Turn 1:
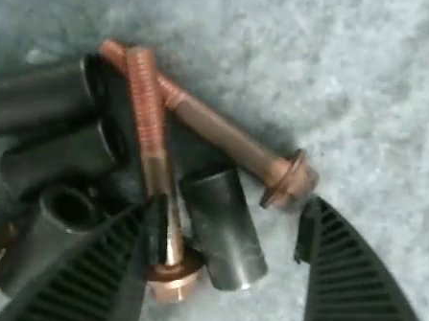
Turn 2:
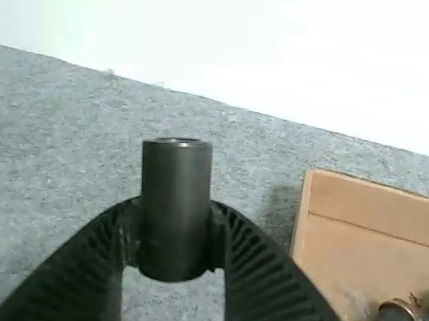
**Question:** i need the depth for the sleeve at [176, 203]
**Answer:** 4.5 inches

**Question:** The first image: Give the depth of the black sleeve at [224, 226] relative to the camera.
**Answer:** 4.9 inches

